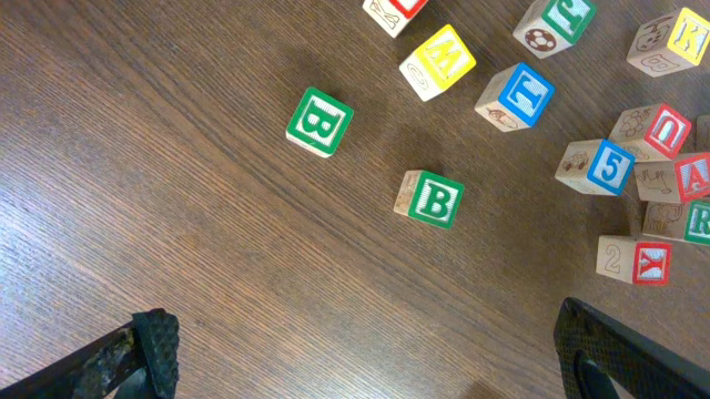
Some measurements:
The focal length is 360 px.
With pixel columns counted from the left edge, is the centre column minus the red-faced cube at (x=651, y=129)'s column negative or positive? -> negative
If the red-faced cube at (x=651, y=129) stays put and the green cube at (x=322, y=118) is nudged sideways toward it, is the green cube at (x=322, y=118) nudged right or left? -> right
